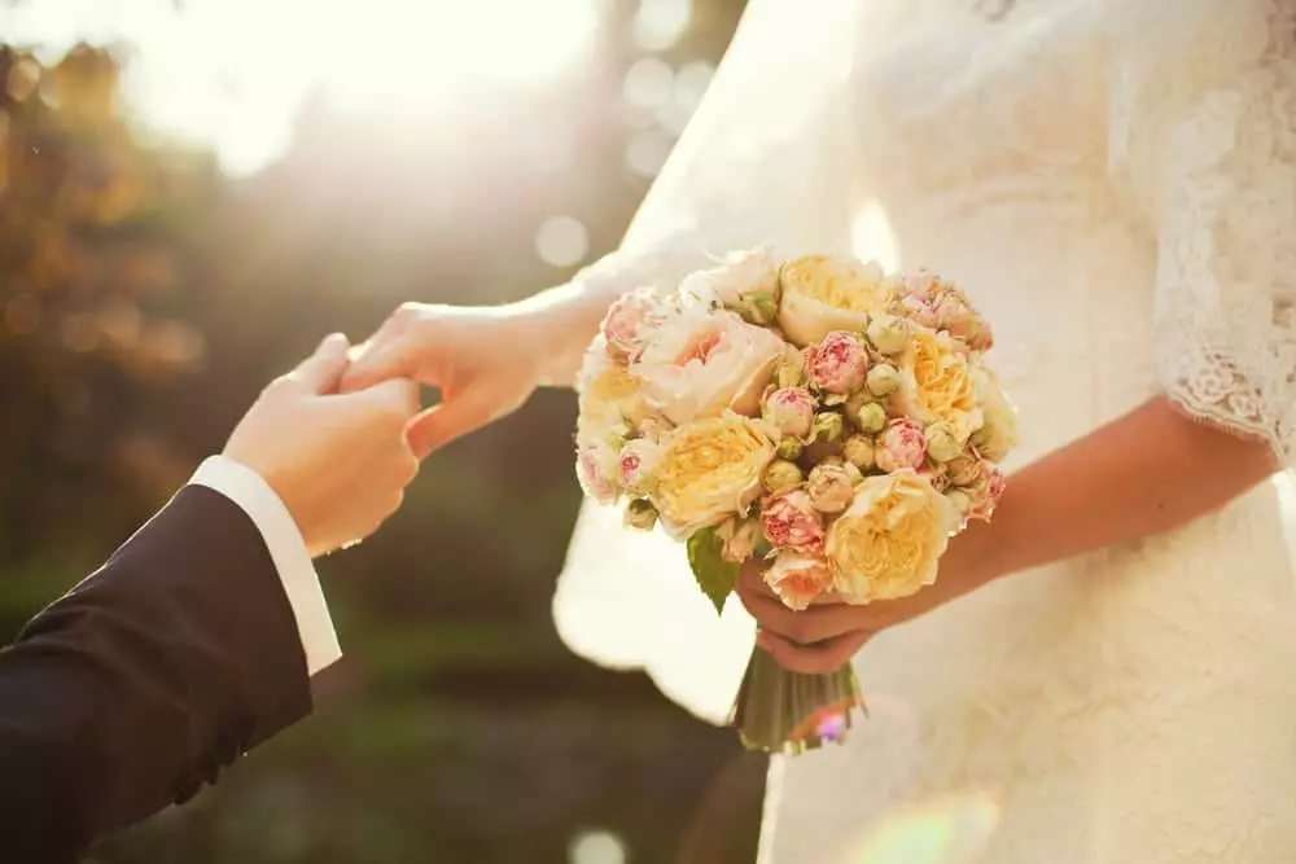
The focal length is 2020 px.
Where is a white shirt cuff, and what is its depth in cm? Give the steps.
Pixel: (280, 555)
Endpoints: (223, 456), (337, 658)
Size in the image = sqrt((337 - 223)^2 + (658 - 456)^2) = 232 px
True size: about 11.0 cm
Depth = focal length * true size / size in the image = 2020 * 11.0 / 232 = 95.8 cm
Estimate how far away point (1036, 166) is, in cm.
111.2
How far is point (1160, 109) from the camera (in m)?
1.017
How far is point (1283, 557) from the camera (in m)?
1.051
